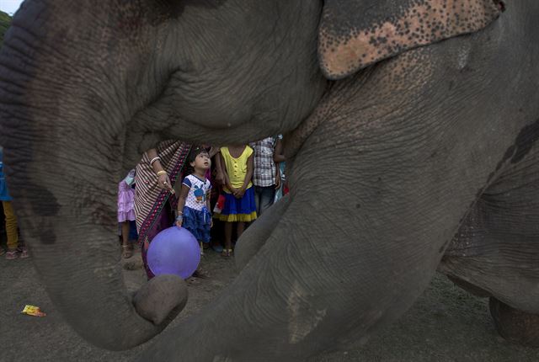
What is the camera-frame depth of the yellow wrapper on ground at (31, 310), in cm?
319.5
